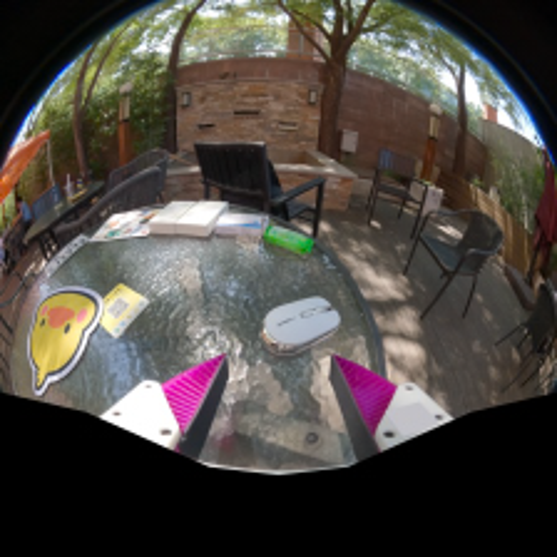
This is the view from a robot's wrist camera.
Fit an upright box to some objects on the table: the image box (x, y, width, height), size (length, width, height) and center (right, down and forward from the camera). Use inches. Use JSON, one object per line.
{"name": "white computer mouse", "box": [261, 296, 80, 57], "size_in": [3.6, 2.2, 0.8], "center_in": [1.0, 2.3, 10.0]}

